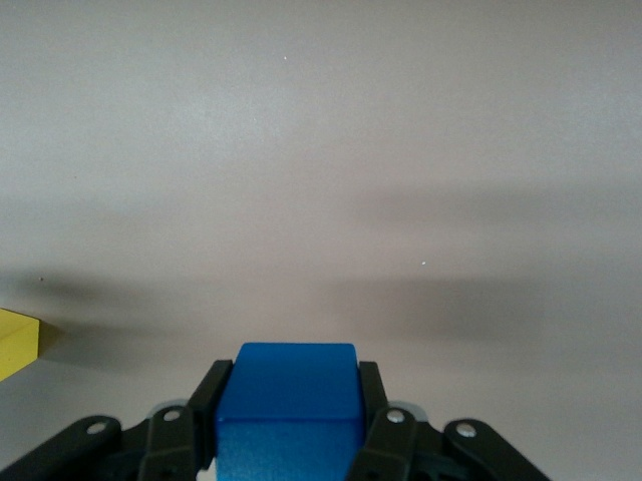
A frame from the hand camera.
[request] Does point x=509, y=229 or the blue block at x=291, y=411 sit farther from the camera? Reply in plain English.
[reply] Given point x=509, y=229 and the blue block at x=291, y=411, the farther one from the lens is point x=509, y=229.
[request] How far does the yellow cube at x=15, y=344 sit from the blue block at x=291, y=411? Roughly is fine. Reply in plain English.
[reply] The distance of the blue block at x=291, y=411 from the yellow cube at x=15, y=344 is about 40 cm.
[request] Tell me how far it is between point x=509, y=229 and point x=220, y=457. Roughly is fine. Reply in plain English.
[reply] The segment joining point x=509, y=229 and point x=220, y=457 has a length of 30 cm.
